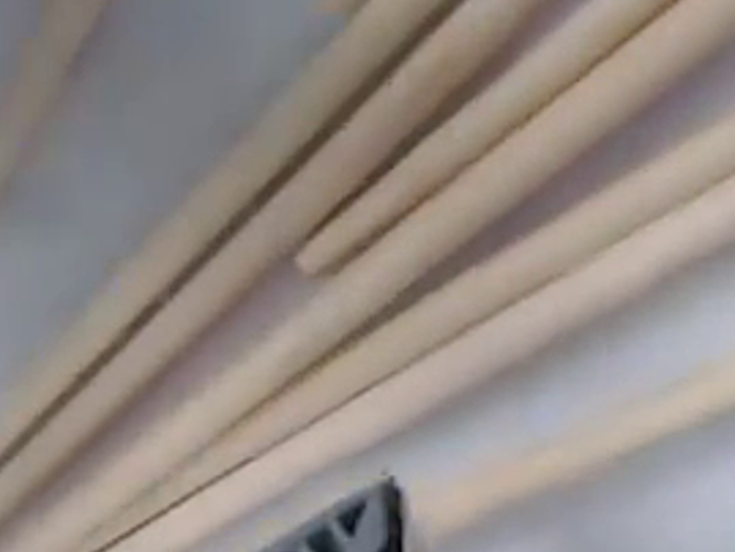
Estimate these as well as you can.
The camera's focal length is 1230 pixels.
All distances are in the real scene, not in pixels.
Point <255, 53> and point <351, 124> sit about 1.5 centimeters from each other.
The range from the camera to point <184, 198> is 16.7 centimeters.
Looking through the camera, point <255, 53> is about 15.6 centimeters away.
In this image, the depth of point <372, 198> is roughly 15.4 centimeters.
